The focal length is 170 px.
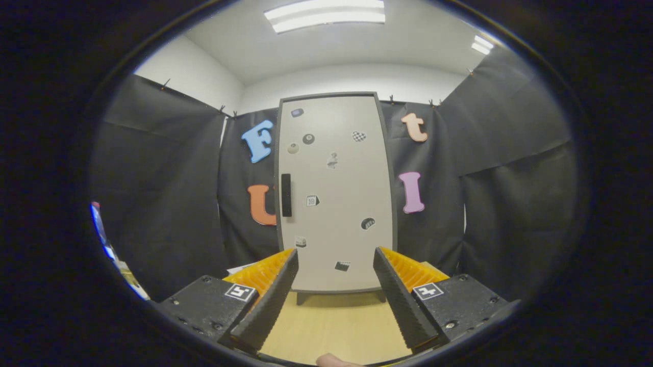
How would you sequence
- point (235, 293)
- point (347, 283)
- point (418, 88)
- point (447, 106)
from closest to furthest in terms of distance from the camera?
point (235, 293) < point (347, 283) < point (447, 106) < point (418, 88)

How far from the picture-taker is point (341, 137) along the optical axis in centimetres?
51.3

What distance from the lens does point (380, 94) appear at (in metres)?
1.407

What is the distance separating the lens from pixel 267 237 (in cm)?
102.0

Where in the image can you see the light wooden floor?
(331, 326)

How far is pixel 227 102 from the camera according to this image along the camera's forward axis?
149.3 cm

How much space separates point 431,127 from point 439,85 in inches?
48.09

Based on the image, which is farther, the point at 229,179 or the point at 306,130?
the point at 229,179

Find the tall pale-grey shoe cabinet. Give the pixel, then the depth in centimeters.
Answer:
(336, 193), 50.0 centimeters

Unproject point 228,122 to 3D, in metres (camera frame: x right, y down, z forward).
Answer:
(-0.907, -0.693, 1.163)

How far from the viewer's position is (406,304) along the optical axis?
65mm

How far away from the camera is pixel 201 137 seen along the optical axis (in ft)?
3.013

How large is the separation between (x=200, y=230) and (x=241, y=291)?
3.923 feet

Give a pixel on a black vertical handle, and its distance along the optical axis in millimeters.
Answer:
(286, 194), 493 millimeters

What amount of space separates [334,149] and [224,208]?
101.4 centimetres

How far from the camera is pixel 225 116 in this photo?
1.127 m

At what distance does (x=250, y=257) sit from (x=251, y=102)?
197.5cm

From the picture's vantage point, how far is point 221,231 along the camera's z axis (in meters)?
1.046

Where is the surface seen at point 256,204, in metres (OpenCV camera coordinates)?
(-0.509, 0.109, 1.058)

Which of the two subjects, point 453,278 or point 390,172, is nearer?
point 453,278
